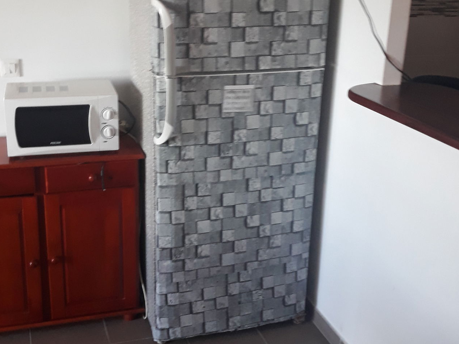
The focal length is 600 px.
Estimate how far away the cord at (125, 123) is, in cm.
282.6
